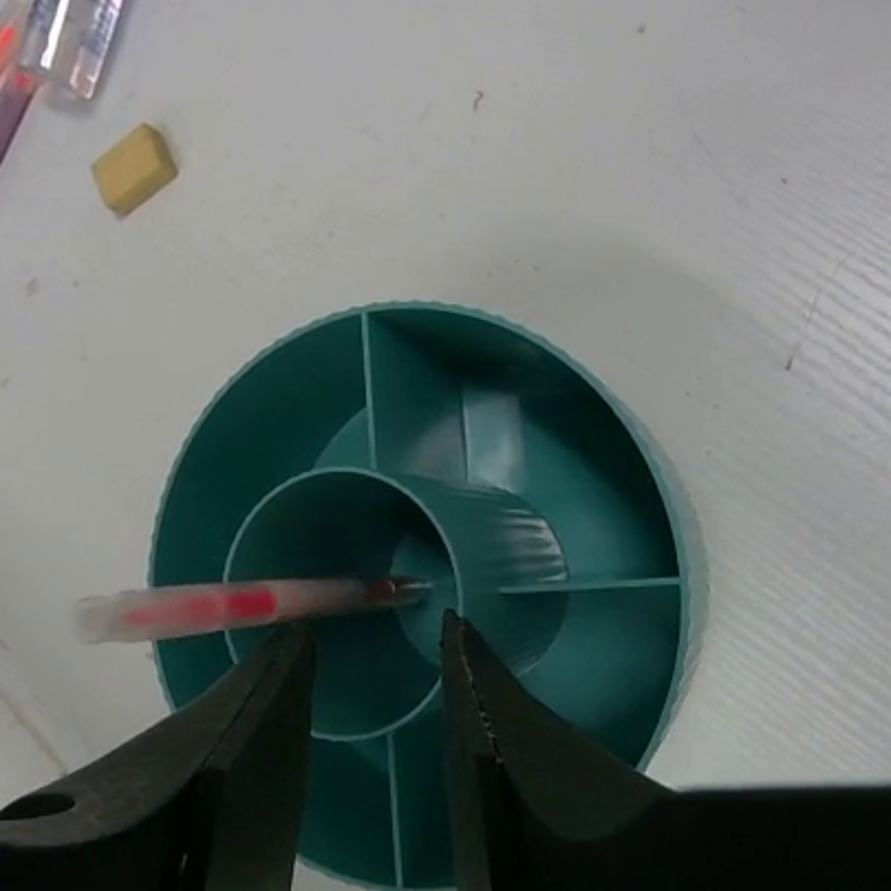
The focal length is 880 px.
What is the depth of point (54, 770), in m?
0.39
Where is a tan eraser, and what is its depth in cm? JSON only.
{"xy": [133, 170], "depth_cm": 36.1}
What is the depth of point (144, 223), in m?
0.37
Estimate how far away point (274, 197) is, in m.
0.35
